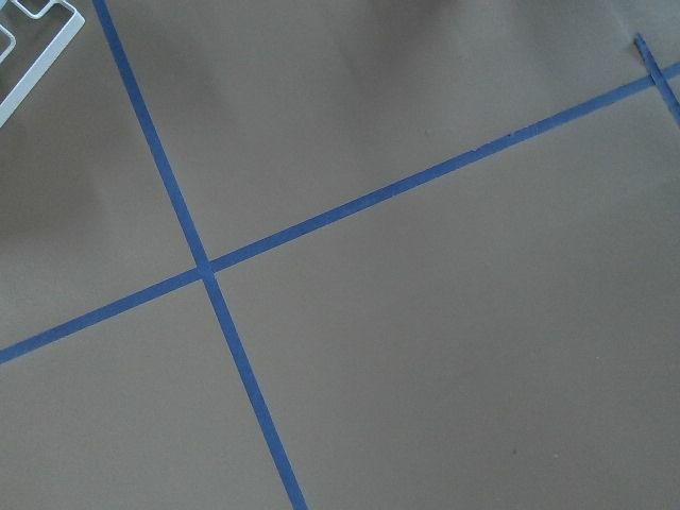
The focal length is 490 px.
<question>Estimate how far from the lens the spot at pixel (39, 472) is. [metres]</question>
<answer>0.376 meters</answer>
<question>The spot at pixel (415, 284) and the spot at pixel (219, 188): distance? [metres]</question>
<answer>0.176 meters</answer>
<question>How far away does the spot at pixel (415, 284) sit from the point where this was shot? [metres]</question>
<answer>0.390 meters</answer>
